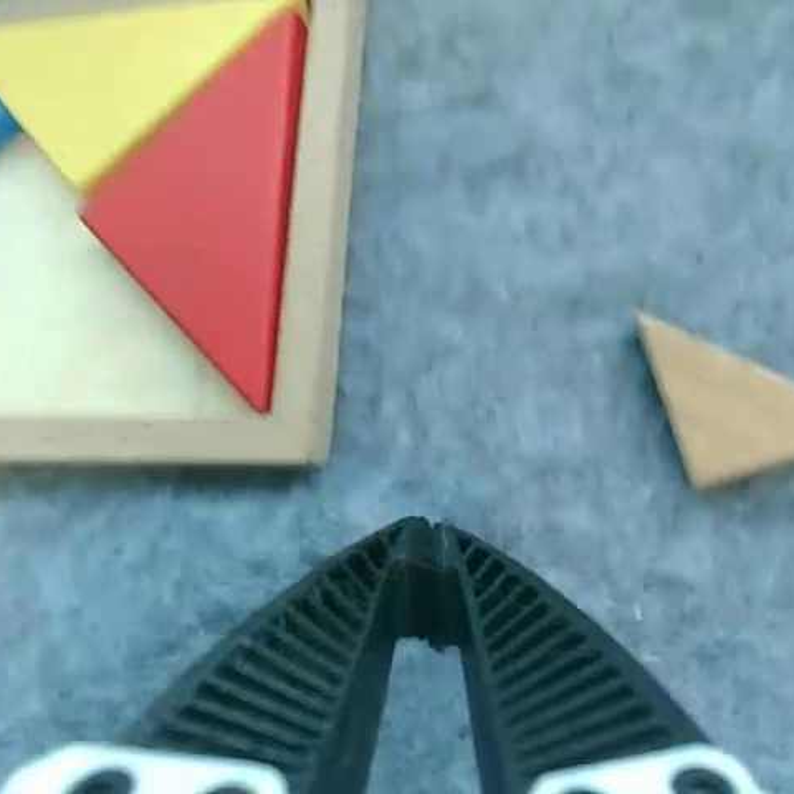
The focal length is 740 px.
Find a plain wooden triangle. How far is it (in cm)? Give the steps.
Pixel: (746, 411)
Endpoints: (713, 487), (767, 369)
Size in pixels = sqrt((767 - 713)^2 + (487 - 369)^2) = 130 px
Actual size ≈ 2.2 cm
Distance from the camera = focal length * actual size / size in pixels = 740 * 2.2 / 130 = 12.5 cm
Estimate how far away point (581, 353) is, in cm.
14.4
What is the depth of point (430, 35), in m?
0.169
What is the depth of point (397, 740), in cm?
13.6
